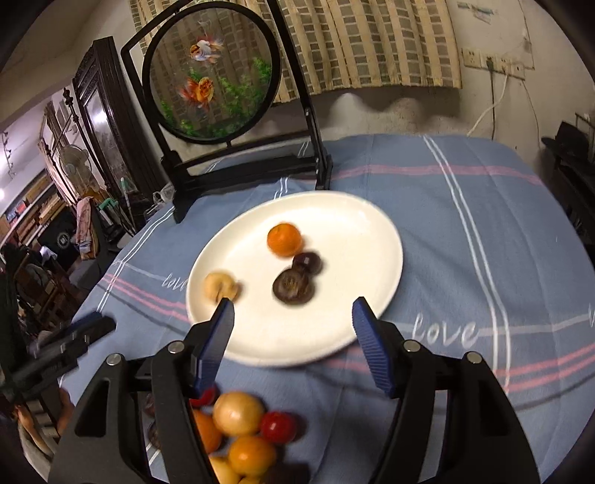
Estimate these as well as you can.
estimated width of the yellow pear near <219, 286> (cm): 4.4
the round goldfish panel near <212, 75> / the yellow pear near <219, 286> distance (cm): 36.2
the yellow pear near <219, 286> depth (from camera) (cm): 24.6
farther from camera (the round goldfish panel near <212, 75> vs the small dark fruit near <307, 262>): round goldfish panel
